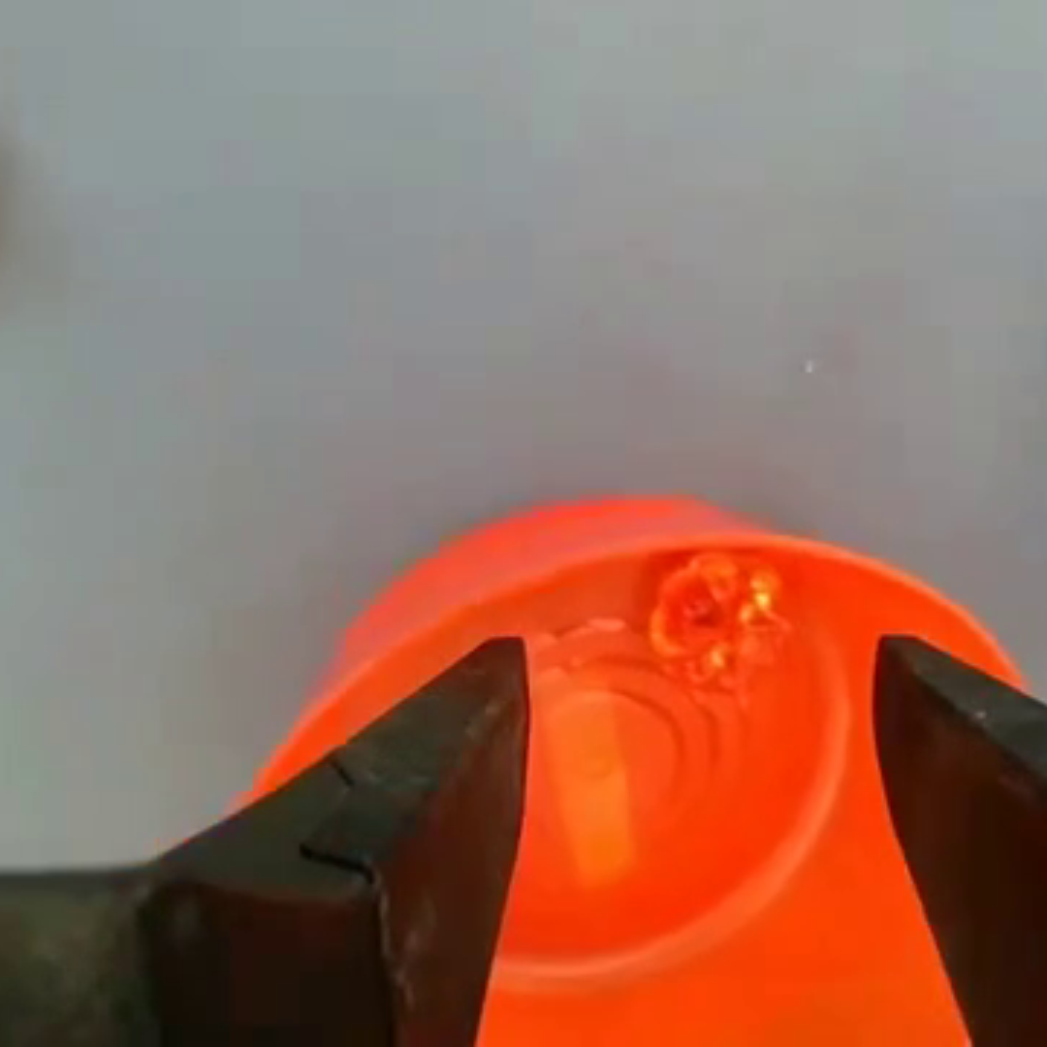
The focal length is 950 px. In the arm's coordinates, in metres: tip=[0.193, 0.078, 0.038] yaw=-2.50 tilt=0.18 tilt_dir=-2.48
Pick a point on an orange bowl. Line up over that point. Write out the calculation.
Orange bowl: pixel (571, 847)
Spot straight below the gripper: (637, 560)
Offset right in the picture ~ -0.011 m
Offset up in the picture ~ -0.053 m
Picture right, in the arm's axes = (cos(yaw), sin(yaw)) = (cos(-2.50), sin(-2.50)) = (-0.801, -0.598)
Picture up, in the arm's axes = (-sin(yaw), cos(yaw)) = (0.598, -0.801)
Move = offset right * picture right + offset up * picture up = -0.011 * (-0.801, -0.598) + (-0.053) * (0.598, -0.801) = (-0.023, 0.049) m
Target = tip + move = (0.193, 0.078) + (-0.023, 0.049) = (0.170, 0.127) m
Distance to move = sqrt((-0.023)**2 + 0.049**2) = 0.054 m
Lined up before the move (within 0.02 m)? 0.054 >= 0.02, so no
